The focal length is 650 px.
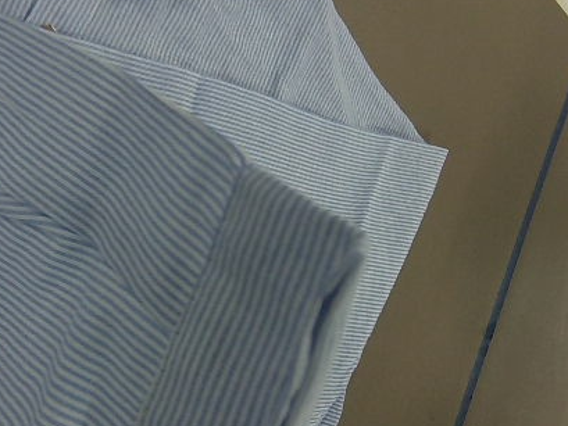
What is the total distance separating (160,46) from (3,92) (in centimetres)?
9.9

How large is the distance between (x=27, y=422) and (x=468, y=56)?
393mm

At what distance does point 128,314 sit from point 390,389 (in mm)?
283

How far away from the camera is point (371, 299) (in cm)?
41.5

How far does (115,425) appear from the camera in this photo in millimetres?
204

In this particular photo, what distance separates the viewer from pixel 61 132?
0.234m

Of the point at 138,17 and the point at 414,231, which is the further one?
the point at 414,231

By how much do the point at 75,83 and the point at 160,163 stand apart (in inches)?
2.07

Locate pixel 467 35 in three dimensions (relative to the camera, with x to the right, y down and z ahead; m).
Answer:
(0.131, -0.128, 0.481)

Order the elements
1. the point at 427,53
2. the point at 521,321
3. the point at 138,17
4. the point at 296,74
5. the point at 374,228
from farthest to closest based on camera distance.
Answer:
the point at 521,321, the point at 427,53, the point at 374,228, the point at 296,74, the point at 138,17

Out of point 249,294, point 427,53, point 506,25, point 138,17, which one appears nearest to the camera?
point 249,294

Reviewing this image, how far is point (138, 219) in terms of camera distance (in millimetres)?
216

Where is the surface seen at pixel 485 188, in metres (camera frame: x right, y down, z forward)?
(0.153, -0.019, 0.509)

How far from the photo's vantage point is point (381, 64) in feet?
1.400

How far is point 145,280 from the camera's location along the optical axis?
213 mm

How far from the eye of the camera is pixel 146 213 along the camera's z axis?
0.699 feet

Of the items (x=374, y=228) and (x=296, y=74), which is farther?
(x=374, y=228)

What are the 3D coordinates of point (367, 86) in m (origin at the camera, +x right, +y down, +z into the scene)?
(0.053, -0.081, 0.421)

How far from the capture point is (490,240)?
51.9 cm

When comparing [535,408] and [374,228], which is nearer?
[374,228]

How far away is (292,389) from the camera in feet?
0.529

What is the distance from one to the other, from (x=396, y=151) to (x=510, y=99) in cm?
14.5

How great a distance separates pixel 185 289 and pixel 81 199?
0.065 m
